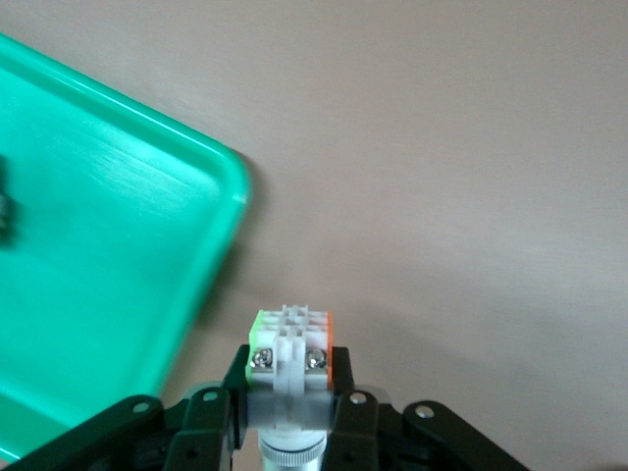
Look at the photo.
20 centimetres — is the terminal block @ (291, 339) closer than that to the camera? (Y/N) Y
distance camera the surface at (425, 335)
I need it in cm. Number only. 25.9
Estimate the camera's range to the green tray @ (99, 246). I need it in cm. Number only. 26.0
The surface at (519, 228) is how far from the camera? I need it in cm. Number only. 24.8
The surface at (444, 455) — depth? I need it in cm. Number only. 9.4
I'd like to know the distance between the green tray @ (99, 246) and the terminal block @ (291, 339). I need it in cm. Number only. 19.4
